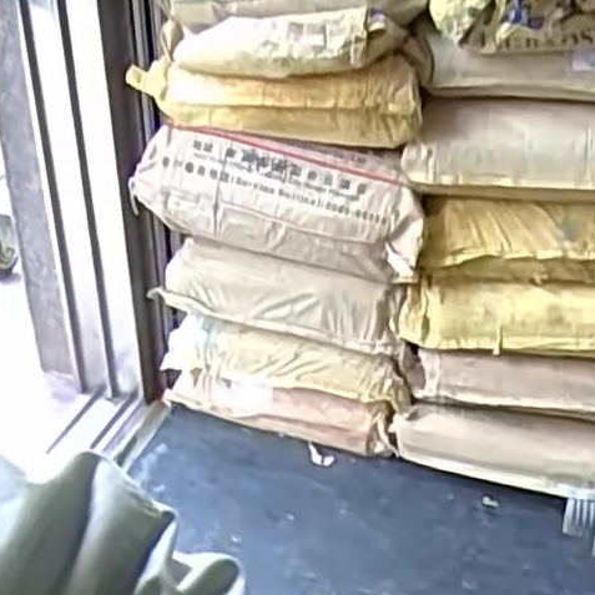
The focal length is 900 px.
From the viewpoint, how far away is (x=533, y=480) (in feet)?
4.736

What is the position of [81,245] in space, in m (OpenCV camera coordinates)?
(-0.364, -0.089, 1.525)

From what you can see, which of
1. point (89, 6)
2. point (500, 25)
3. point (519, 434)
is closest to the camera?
point (500, 25)

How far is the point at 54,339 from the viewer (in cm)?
166.0

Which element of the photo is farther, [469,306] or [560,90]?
[469,306]

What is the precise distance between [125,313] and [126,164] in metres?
0.275

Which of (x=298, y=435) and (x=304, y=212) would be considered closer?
(x=304, y=212)

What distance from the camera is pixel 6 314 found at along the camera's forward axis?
2.078 meters

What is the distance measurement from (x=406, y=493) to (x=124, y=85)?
78.0 centimetres

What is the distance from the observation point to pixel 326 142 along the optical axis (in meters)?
1.291

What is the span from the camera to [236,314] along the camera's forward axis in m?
1.481

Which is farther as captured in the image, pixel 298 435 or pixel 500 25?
pixel 298 435

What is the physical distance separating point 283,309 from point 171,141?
328 mm

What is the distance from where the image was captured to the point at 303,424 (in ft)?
5.157

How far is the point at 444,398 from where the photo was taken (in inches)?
56.84

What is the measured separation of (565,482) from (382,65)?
2.337 feet

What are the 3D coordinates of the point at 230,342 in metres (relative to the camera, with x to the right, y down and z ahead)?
(-0.112, 0.074, 1.506)

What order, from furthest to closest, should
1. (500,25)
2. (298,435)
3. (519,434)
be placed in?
1. (298,435)
2. (519,434)
3. (500,25)

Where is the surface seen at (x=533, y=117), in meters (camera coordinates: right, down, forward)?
(0.326, -0.248, 1.215)

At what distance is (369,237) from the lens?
1.332m

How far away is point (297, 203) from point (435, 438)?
0.460 m

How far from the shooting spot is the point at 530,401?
4.564 ft

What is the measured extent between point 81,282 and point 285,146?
0.477 meters
